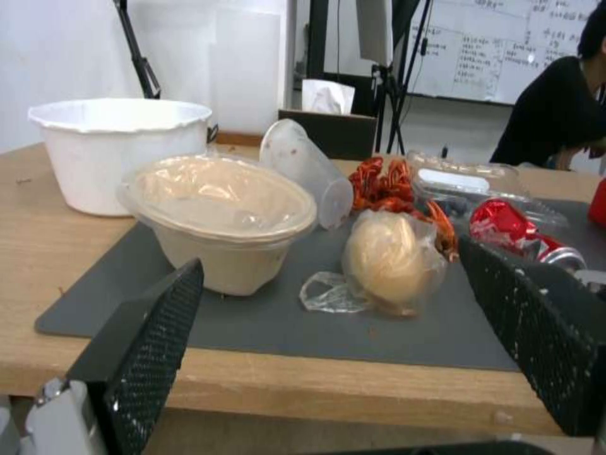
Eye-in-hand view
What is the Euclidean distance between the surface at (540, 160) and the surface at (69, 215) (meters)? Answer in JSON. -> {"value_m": 2.004}
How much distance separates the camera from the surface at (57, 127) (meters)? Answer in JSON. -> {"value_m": 0.335}
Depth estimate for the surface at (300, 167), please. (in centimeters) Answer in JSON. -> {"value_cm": 41.8}
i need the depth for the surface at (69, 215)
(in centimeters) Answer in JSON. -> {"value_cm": 38.7}
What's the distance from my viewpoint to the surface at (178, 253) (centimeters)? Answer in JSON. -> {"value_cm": 26.5}
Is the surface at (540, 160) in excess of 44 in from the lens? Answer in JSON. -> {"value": true}
